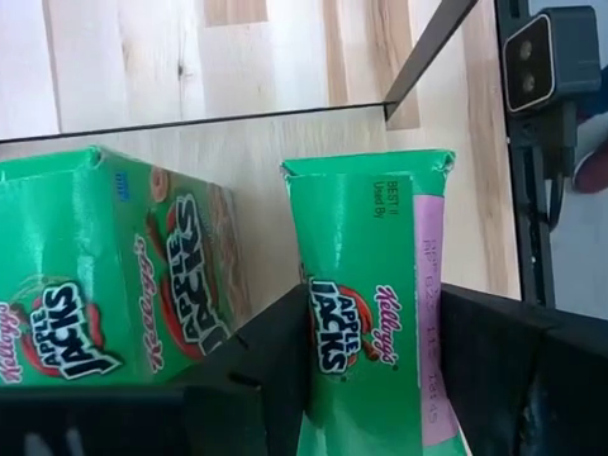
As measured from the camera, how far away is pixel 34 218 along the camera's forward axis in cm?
8.7

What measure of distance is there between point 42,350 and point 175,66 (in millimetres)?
212

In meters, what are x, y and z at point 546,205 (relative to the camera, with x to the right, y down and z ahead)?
(0.152, -0.014, 0.247)

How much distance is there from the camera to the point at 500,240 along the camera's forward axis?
251 millimetres

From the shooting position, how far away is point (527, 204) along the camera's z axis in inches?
9.83

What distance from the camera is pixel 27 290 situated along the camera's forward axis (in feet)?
0.28

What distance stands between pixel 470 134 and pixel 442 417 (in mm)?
205

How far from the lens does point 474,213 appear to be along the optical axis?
25.1 cm

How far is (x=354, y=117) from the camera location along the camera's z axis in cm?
21.1

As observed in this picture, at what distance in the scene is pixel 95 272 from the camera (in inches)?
3.51

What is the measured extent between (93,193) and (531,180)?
247 millimetres

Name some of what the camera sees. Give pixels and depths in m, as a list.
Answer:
- green cereal box [366, 274]: 0.084 m

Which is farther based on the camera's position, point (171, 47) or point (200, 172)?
point (171, 47)

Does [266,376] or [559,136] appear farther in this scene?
[559,136]

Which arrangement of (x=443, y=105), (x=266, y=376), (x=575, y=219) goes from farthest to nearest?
(x=575, y=219) → (x=443, y=105) → (x=266, y=376)

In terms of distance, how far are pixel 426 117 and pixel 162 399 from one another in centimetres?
24.8

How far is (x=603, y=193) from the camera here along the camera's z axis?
1.00 metres

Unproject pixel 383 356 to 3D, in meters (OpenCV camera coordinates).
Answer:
(0.017, 0.027, 0.086)
